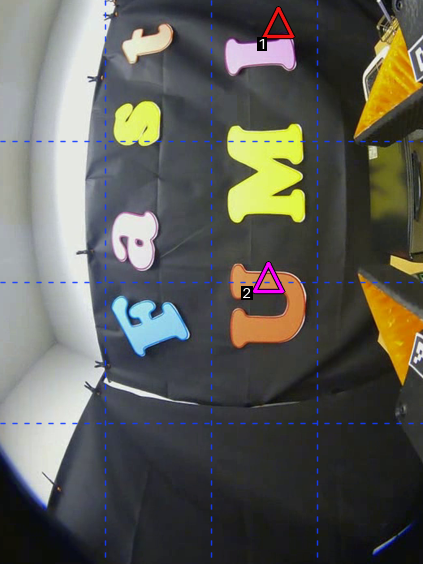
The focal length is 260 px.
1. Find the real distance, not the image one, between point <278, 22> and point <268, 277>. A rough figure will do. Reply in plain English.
About 94 centimeters.
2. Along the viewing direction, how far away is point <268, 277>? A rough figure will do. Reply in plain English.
That's 82 centimeters.
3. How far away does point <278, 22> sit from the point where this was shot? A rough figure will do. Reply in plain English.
I'd estimate 54 centimeters.
